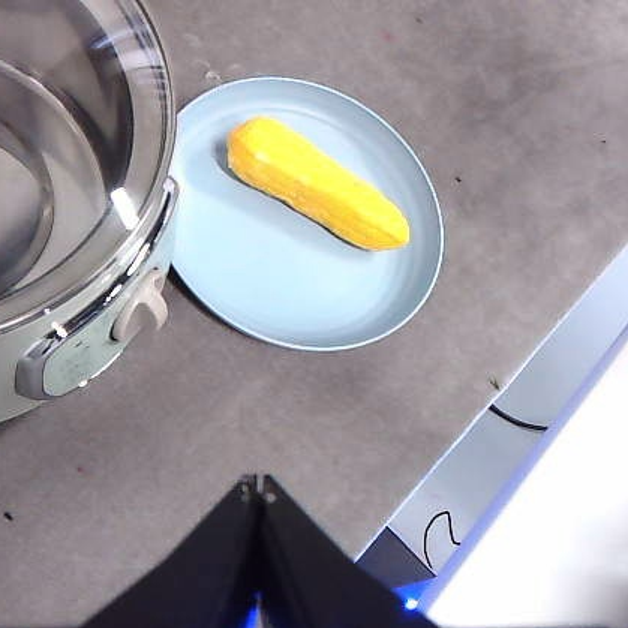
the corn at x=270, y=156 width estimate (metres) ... 0.039
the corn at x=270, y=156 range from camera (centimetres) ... 43.0
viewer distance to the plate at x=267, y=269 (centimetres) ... 43.0
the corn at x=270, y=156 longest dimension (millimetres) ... 134
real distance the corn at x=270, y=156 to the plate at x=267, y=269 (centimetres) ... 7.1
